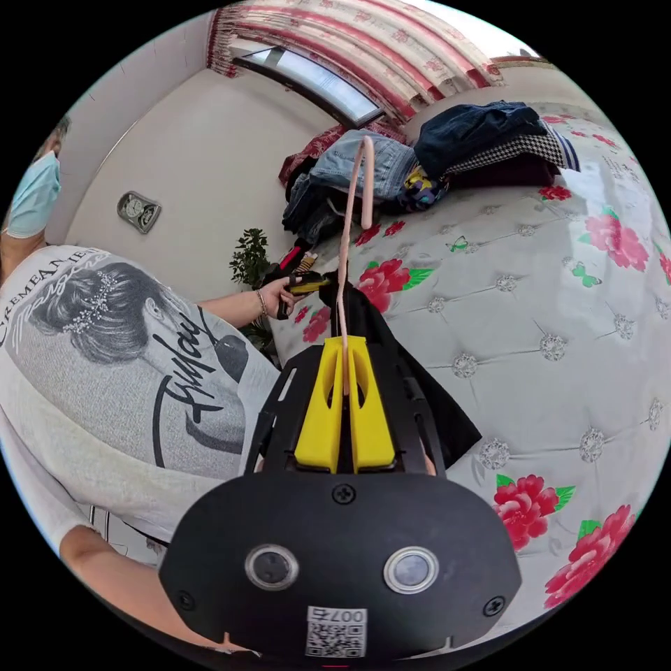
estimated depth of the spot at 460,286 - 0.286 m
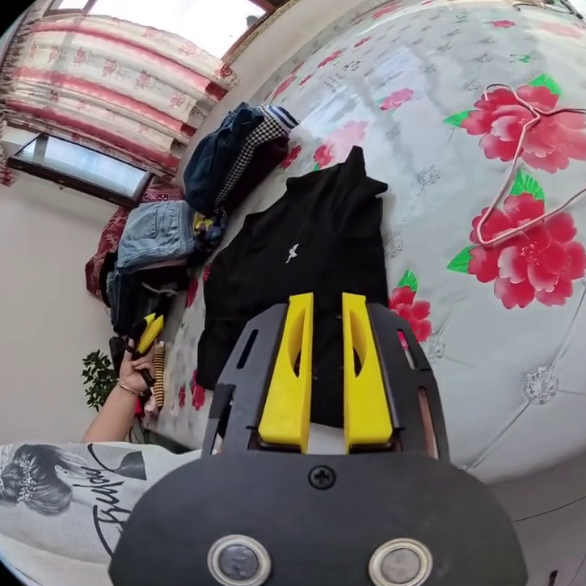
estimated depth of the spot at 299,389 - 0.071 m
